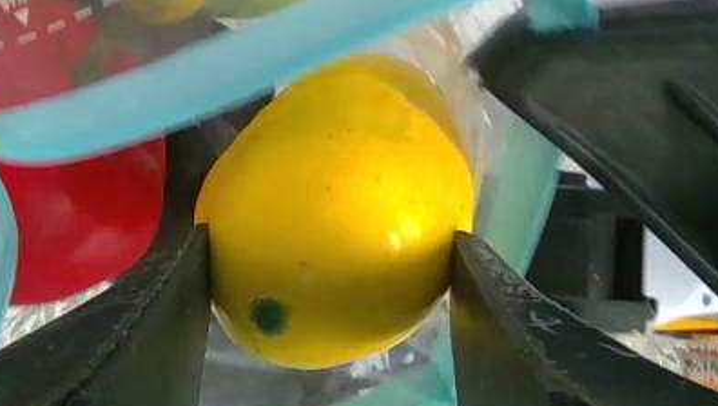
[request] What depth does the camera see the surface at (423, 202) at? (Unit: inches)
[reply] 5 in
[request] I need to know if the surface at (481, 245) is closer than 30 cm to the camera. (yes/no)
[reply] yes
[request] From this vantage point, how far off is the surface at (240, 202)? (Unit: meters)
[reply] 0.13 m
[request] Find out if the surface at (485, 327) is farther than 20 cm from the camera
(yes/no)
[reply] no
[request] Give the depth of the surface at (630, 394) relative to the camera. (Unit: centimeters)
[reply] 8 cm
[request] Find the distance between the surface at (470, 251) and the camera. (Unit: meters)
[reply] 0.13 m
